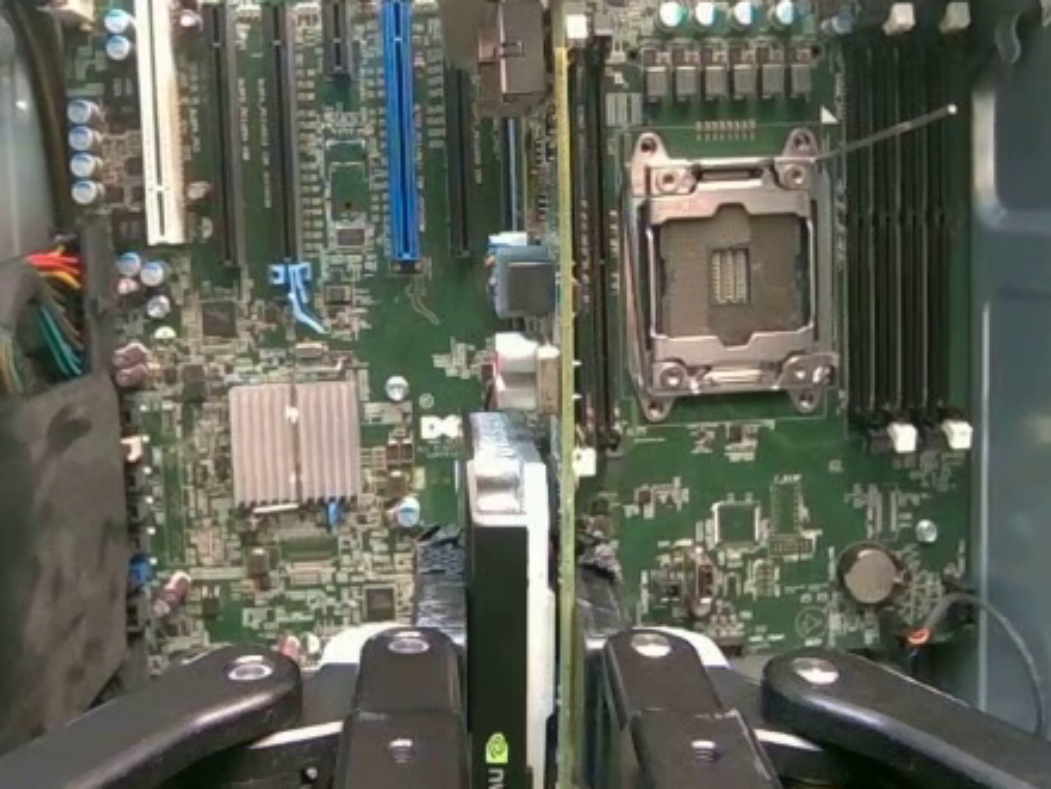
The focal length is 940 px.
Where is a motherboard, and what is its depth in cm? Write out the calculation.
Position in the image: (334, 237)
Edges: (120, 276), (964, 214)
Apparent span = sqrt((964 - 120)^2 + (276 - 214)^2) = 846 px
Physical span ≈ 30.3 cm
Distance from the camera = focal length * physical span / apparent span = 940 * 30.3 / 846 = 33.7 cm
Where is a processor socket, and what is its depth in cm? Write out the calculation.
Position in the image: (725, 239)
Edges: (726, 158), (733, 391)
Apparent span = sqrt((733 - 726)^2 + (391 - 158)^2) = 233 px
Physical span ≈ 8.4 cm
Distance from the camera = focal length * physical span / apparent span = 940 * 8.4 / 233 = 33.9 cm
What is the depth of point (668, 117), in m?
0.334
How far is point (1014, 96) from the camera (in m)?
0.322
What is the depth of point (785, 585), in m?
0.348
